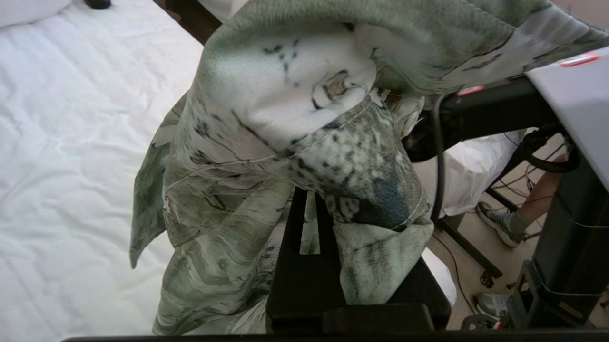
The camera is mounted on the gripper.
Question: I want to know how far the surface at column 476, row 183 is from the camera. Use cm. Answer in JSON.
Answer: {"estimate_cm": 109.0}

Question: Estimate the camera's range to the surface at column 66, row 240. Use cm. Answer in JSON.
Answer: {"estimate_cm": 45.2}

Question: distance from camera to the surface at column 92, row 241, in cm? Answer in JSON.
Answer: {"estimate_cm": 46.2}

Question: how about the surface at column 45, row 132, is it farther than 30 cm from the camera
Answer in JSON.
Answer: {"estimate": true}

